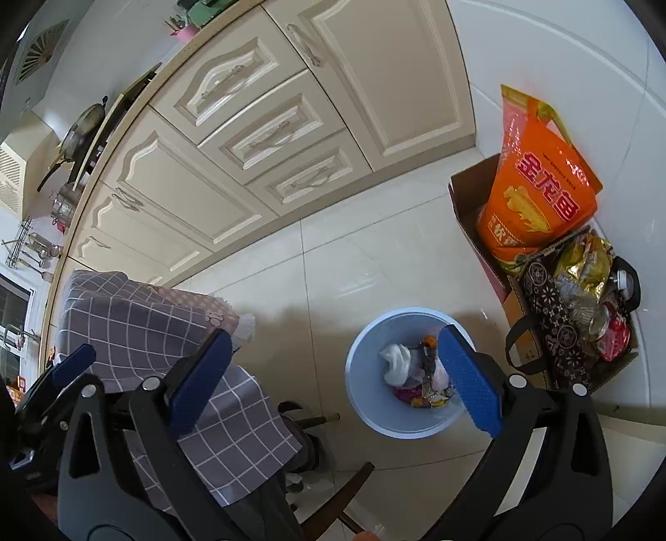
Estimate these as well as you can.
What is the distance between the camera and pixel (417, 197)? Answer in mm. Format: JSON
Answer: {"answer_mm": 857}
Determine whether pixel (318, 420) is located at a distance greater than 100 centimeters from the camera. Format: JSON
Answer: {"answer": false}
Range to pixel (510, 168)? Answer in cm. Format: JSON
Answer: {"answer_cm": 42.6}
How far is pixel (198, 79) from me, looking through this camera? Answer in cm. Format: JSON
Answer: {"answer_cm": 47.4}
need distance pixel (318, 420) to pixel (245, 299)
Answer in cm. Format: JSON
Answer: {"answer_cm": 60.4}
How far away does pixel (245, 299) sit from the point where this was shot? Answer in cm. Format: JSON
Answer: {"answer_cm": 103.8}
